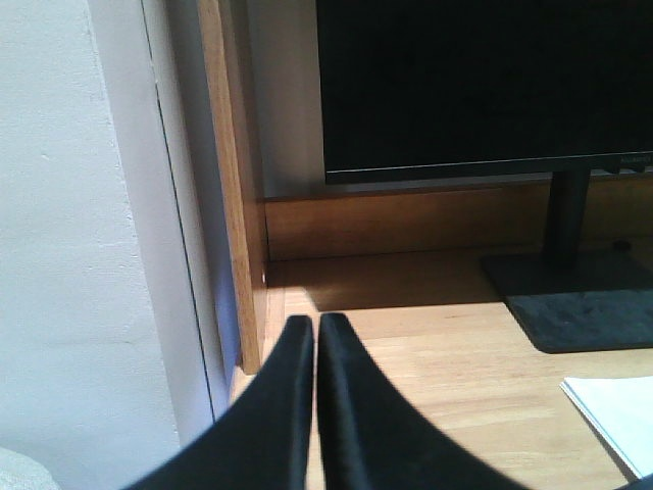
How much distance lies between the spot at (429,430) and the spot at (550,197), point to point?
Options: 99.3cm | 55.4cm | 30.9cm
55.4cm
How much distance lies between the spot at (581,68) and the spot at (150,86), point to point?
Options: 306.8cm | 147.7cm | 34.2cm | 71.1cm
34.2cm
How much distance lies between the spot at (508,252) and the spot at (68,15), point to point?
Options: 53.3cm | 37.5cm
53.3cm
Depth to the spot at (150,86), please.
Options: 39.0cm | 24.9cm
39.0cm
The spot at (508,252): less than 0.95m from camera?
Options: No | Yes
Yes
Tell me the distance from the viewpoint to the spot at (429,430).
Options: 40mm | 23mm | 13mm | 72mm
72mm
